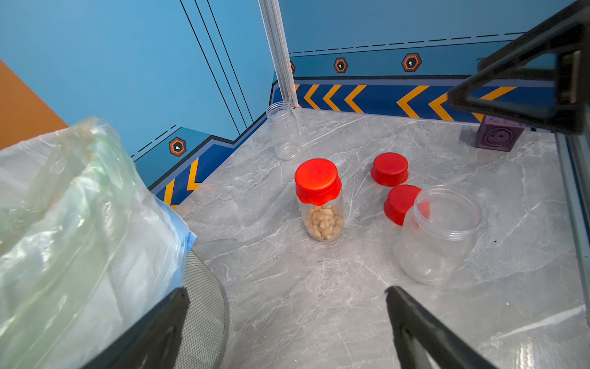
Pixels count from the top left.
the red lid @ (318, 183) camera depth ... 0.293m.
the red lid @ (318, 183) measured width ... 0.064m.
